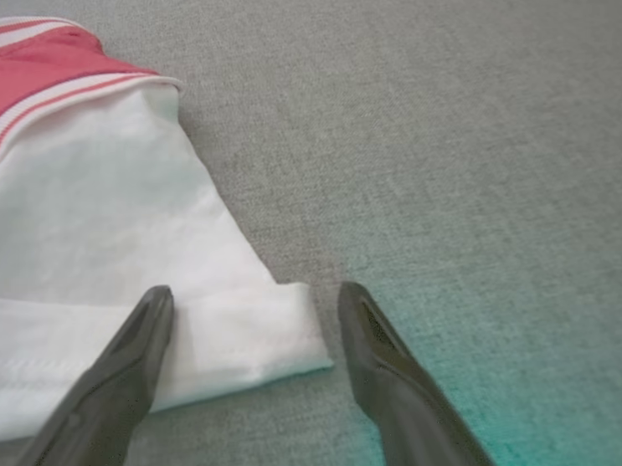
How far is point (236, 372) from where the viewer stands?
0.297 feet

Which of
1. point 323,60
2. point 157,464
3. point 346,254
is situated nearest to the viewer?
point 157,464

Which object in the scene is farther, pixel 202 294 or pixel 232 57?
pixel 232 57

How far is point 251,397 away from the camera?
9.2 centimetres

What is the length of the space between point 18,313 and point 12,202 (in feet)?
0.098

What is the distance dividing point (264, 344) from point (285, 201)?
0.150 feet

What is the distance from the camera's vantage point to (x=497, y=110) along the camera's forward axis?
5.85 inches

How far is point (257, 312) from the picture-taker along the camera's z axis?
0.097 meters

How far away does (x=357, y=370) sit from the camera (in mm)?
87

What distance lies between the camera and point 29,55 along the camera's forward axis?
0.144 m

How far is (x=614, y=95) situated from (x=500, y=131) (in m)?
0.047

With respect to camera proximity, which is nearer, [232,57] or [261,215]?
[261,215]

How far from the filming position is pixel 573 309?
105 millimetres

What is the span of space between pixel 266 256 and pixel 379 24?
12.9cm

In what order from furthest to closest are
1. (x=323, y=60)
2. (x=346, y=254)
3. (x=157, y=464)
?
(x=323, y=60) → (x=346, y=254) → (x=157, y=464)

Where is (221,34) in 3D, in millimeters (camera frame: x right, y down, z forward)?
(-40, -89, 187)

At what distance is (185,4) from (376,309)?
7.80 inches

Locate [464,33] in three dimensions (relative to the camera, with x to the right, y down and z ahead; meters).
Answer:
(0.061, -0.081, 0.183)

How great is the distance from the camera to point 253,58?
0.172 meters

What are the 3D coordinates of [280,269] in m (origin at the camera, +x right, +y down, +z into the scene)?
(-0.008, 0.010, 0.109)

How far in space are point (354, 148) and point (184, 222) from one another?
0.194 ft

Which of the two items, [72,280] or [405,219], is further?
[405,219]

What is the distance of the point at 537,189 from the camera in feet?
0.416
